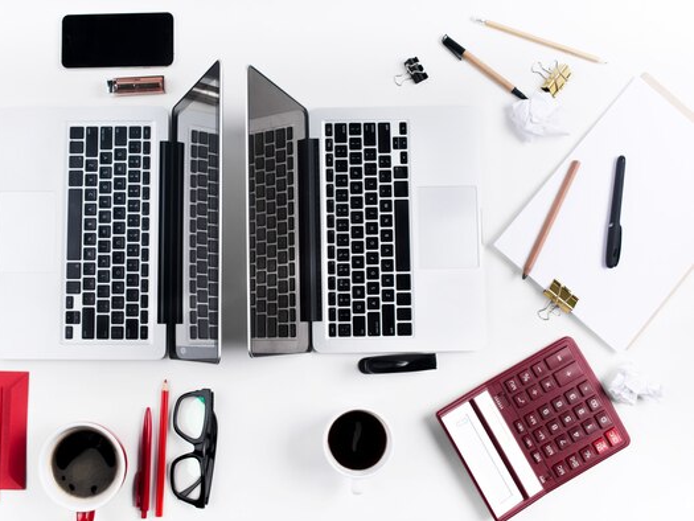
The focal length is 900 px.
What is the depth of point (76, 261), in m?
1.150
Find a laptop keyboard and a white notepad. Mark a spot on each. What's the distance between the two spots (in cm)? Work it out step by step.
Laptop keyboard: pixel (368, 230), depth ≈ 115.4 cm
White notepad: pixel (643, 216), depth ≈ 117.4 cm
Offset in the image plane ≈ 35.9 cm
Depth offset = 117.4 − 115.4 = 2.0 cm
Straight-line distance = √(offset in the image plane² + depth offset²) = √(35.9² + 2.0²) = 36.0 cm
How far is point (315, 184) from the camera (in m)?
1.157
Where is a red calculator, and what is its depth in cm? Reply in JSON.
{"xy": [533, 427], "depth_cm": 113.9}
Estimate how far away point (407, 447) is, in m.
1.154
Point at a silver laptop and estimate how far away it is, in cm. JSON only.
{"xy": [107, 232], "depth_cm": 115.4}
